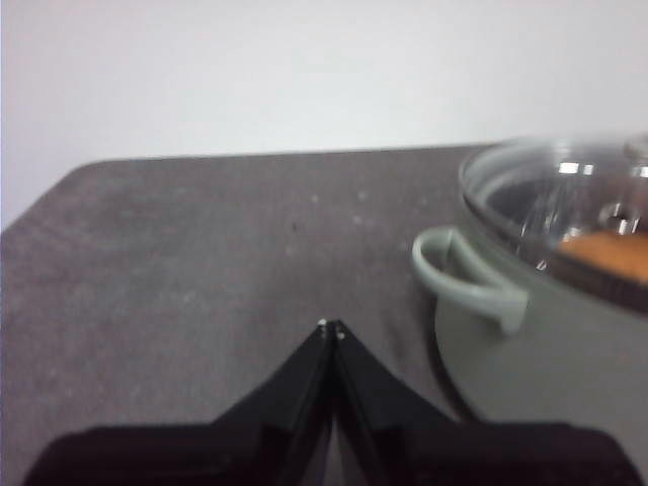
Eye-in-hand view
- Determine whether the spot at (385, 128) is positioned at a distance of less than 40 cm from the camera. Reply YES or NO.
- NO
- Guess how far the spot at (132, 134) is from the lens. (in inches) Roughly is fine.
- about 29 in
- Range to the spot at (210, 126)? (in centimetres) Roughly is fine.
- about 74 cm
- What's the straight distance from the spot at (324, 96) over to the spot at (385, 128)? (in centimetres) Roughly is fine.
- about 11 cm
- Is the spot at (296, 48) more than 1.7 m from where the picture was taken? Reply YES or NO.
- NO
